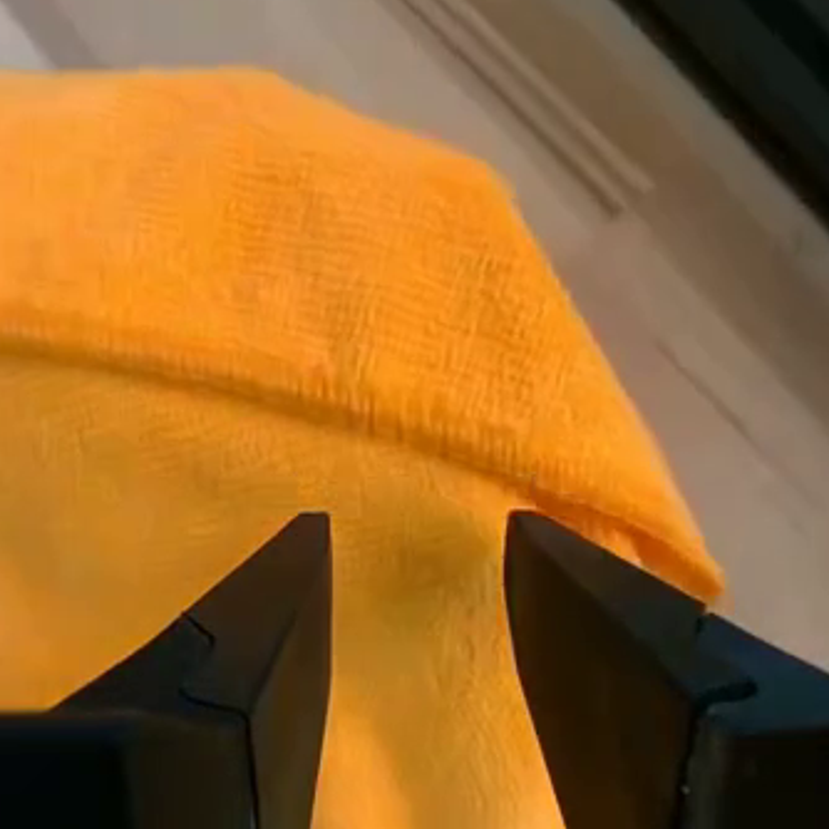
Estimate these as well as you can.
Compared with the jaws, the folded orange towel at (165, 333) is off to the left.
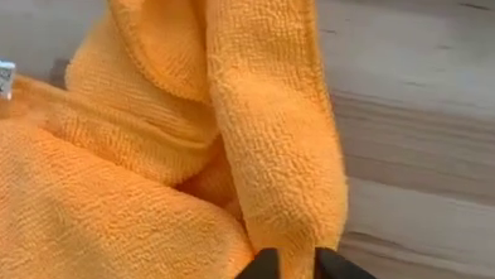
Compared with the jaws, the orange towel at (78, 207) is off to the left.
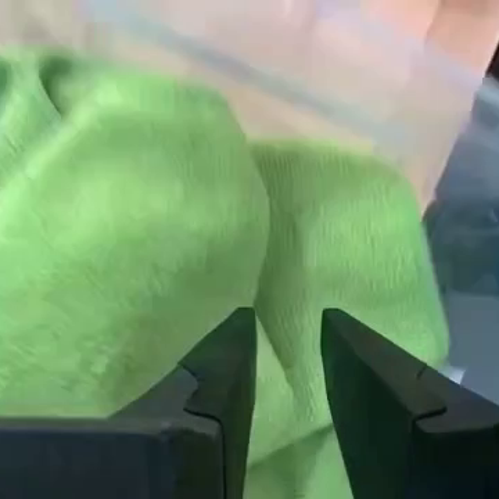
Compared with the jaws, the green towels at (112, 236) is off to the left.
